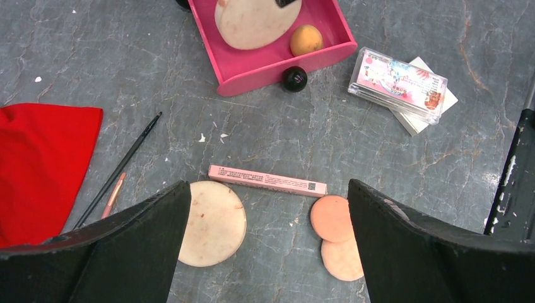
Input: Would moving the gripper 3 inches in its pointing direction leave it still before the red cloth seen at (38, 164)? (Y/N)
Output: Y.
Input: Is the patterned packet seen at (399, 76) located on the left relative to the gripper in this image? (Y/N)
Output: N.
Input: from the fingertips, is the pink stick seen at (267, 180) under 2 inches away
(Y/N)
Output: N.
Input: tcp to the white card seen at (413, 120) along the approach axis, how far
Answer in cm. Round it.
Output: 16
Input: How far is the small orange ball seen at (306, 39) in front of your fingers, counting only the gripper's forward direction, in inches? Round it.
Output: 9
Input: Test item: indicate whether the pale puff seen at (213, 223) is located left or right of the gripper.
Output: left
